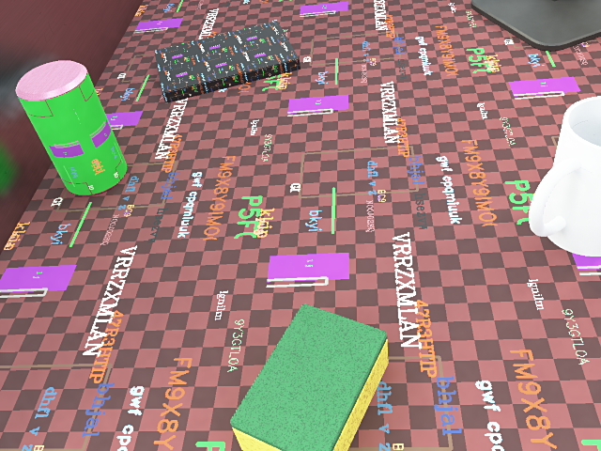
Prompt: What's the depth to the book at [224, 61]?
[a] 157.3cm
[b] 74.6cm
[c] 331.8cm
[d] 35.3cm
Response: b

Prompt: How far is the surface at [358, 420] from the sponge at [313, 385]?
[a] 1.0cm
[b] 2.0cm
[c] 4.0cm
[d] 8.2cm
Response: c

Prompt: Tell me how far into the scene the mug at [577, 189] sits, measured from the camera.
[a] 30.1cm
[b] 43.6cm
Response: b

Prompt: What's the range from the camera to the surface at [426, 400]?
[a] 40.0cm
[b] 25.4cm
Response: a

